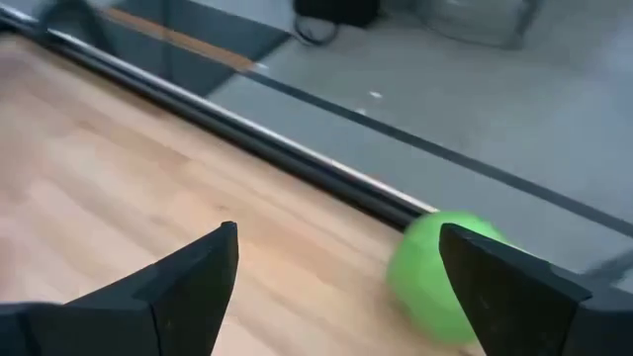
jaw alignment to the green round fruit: right by 5.1 centimetres, then down by 6.7 centimetres
